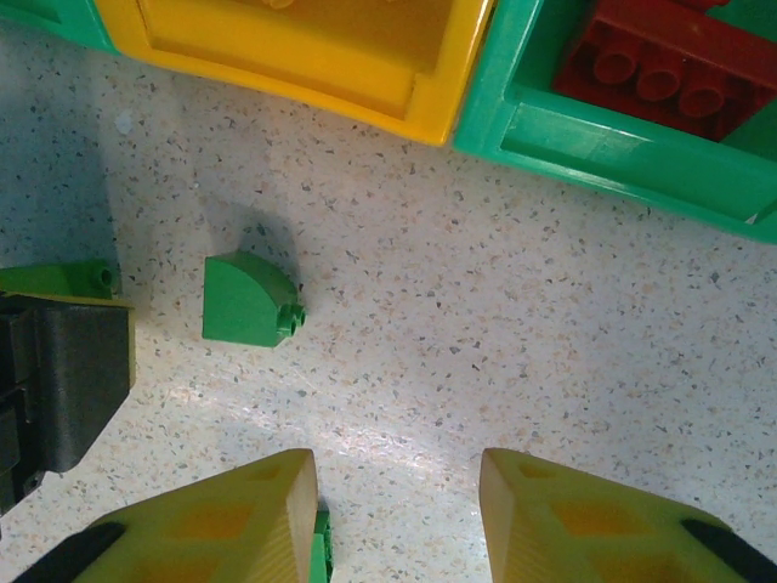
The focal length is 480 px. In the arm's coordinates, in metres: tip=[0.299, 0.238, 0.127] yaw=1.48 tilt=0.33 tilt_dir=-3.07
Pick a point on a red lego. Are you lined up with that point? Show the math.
Red lego: pixel (657, 61)
Spot straight below the gripper: (410, 341)
Gap right in the picture ≈ 0.081 m
Gap up in the picture ≈ 0.101 m
Picture right, in the arm's axes = (cos(yaw), sin(yaw)) = (cos(1.48), sin(1.48)) = (0.091, 0.996)
Picture up, in the arm's axes = (-sin(yaw), cos(yaw)) = (-0.996, 0.091)
Move = gap right × picture right + gap up × picture up = 0.081 × (0.091, 0.996) + 0.101 × (-0.996, 0.091) = (-0.093, 0.090) m
New position = tip + move = (0.299, 0.238) + (-0.093, 0.090) = (0.206, 0.328) m
Distance to move = √((-0.093)² + 0.090²) = 0.129 m
Lined up (within 0.02 m)? 0.129 ≥ 0.02, so no
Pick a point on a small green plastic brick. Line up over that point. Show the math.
Small green plastic brick: pixel (251, 309)
Spot straight below the gripper: (410, 341)
Gap right in the picture ≈ -0.058 m
Gap up in the picture ≈ 0.019 m
Picture right, in the arm's axes = (cos(yaw), sin(yaw)) = (cos(1.48), sin(1.48)) = (0.091, 0.996)
Picture up, in the arm's axes = (-sin(yaw), cos(yaw)) = (-0.996, 0.091)
Move = gap right × picture right + gap up × picture up = -0.058 × (0.091, 0.996) + 0.019 × (-0.996, 0.091) = (-0.024, -0.056) m
New position = tip + move = (0.299, 0.238) + (-0.024, -0.056) = (0.275, 0.182) m
Distance to move = √((-0.024)² + (-0.056)²) = 0.061 m
Lined up to begin with (within 0.02 m)? 0.061 ≥ 0.02, so no
